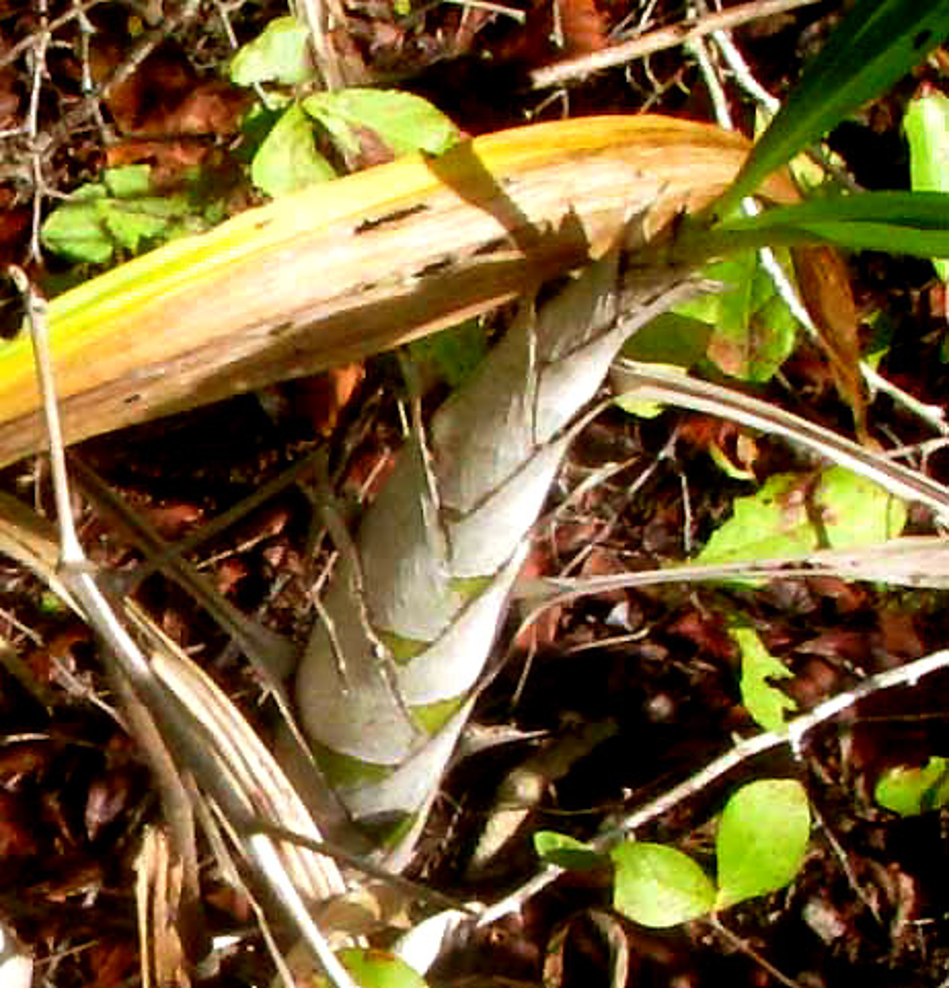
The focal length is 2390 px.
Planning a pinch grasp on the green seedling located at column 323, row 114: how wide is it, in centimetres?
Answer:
3.1 centimetres
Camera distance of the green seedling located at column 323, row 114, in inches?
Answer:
18.2 inches
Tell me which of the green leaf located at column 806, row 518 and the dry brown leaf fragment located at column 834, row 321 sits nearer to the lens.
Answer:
the dry brown leaf fragment
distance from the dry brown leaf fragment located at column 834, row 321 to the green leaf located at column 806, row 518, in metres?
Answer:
0.083 metres
